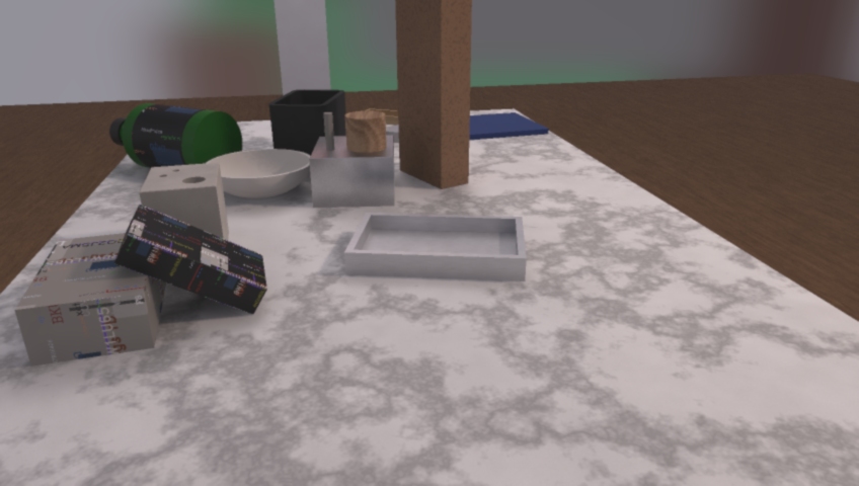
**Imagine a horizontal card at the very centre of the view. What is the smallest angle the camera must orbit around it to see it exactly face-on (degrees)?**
67°

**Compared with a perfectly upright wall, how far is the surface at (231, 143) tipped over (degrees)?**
0°

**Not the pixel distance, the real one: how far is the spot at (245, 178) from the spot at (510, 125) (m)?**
0.396 m

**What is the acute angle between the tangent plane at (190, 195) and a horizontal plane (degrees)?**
90°

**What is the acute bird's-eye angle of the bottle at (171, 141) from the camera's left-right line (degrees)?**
27°

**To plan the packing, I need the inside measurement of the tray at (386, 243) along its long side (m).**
0.112 m

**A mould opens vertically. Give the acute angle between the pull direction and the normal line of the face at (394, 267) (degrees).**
90°

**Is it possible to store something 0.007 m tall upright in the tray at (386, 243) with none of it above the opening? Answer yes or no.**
yes

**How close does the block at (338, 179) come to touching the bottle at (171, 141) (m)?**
0.096 m

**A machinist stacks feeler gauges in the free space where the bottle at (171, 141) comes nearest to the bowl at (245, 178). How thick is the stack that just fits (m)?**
0.013 m

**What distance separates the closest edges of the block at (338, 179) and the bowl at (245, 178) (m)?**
0.004 m

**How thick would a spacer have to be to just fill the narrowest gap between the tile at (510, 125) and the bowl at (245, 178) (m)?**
0.234 m

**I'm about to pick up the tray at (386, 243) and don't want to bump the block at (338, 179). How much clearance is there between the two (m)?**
0.061 m

